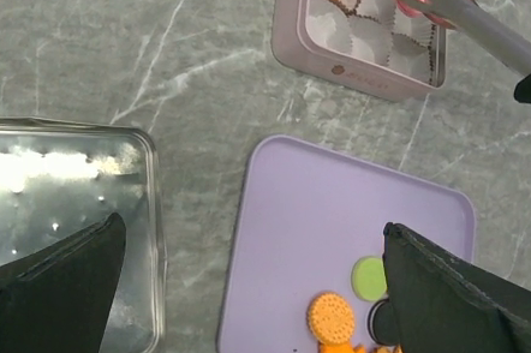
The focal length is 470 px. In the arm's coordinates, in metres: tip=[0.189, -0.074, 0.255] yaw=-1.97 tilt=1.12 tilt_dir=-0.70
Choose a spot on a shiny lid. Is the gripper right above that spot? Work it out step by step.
Shiny lid: pixel (21, 208)
Spot straight below the gripper: (97, 237)
Gap right in the picture ≈ -0.055 m
Gap up in the picture ≈ 0.019 m
Picture right, in the arm's axes = (cos(yaw), sin(yaw)) = (cos(-1.97), sin(-1.97)) = (-0.389, -0.921)
Picture up, in the arm's axes = (-sin(yaw), cos(yaw)) = (0.921, -0.389)
Move = gap right × picture right + gap up × picture up = -0.055 × (-0.389, -0.921) + 0.019 × (0.921, -0.389) = (0.039, 0.043) m
New position = tip + move = (0.189, -0.074) + (0.039, 0.043) = (0.228, -0.031) m
Distance to move = √(0.039² + 0.043²) = 0.058 m
Lined up (within 0.02 m)? 0.058 ≥ 0.02, so no
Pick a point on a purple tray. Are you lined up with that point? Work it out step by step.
Purple tray: pixel (297, 232)
Spot straight below the gripper: (97, 237)
Gap right in the picture ≈ 0.179 m
Gap up in the picture ≈ 0.009 m
Picture right, in the arm's axes = (cos(yaw), sin(yaw)) = (cos(-1.97), sin(-1.97)) = (-0.389, -0.921)
Picture up, in the arm's axes = (-sin(yaw), cos(yaw)) = (0.921, -0.389)
Move = gap right × picture right + gap up × picture up = 0.179 × (-0.389, -0.921) + 0.009 × (0.921, -0.389) = (-0.061, -0.168) m
New position = tip + move = (0.189, -0.074) + (-0.061, -0.168) = (0.128, -0.242) m
Distance to move = √((-0.061)² + (-0.168)²) = 0.179 m
Lined up (within 0.02 m)? 0.179 ≥ 0.02, so no
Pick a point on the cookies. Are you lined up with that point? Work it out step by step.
Cookies: pixel (330, 316)
Spot straight below the gripper: (97, 237)
Gap right in the picture ≈ 0.206 m
Gap up in the picture ≈ -0.067 m
Picture right, in the arm's axes = (cos(yaw), sin(yaw)) = (cos(-1.97), sin(-1.97)) = (-0.389, -0.921)
Picture up, in the arm's axes = (-sin(yaw), cos(yaw)) = (0.921, -0.389)
Move = gap right × picture right + gap up × picture up = 0.206 × (-0.389, -0.921) + (-0.067) × (0.921, -0.389) = (-0.142, -0.164) m
New position = tip + move = (0.189, -0.074) + (-0.142, -0.164) = (0.047, -0.238) m
Distance to move = √((-0.142)² + (-0.164)²) = 0.217 m
Lined up (within 0.02 m)? 0.217 ≥ 0.02, so no
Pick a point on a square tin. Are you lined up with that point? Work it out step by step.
Square tin: pixel (291, 16)
Spot straight below the gripper: (97, 237)
Gap right in the picture ≈ 0.148 m
Gap up in the picture ≈ 0.205 m
Picture right, in the arm's axes = (cos(yaw), sin(yaw)) = (cos(-1.97), sin(-1.97)) = (-0.389, -0.921)
Picture up, in the arm's axes = (-sin(yaw), cos(yaw)) = (0.921, -0.389)
Move = gap right × picture right + gap up × picture up = 0.148 × (-0.389, -0.921) + 0.205 × (0.921, -0.389) = (0.131, -0.216) m
New position = tip + move = (0.189, -0.074) + (0.131, -0.216) = (0.320, -0.290) m
Distance to move = √(0.131² + (-0.216)²) = 0.253 m
Lined up (within 0.02 m)? 0.253 ≥ 0.02, so no
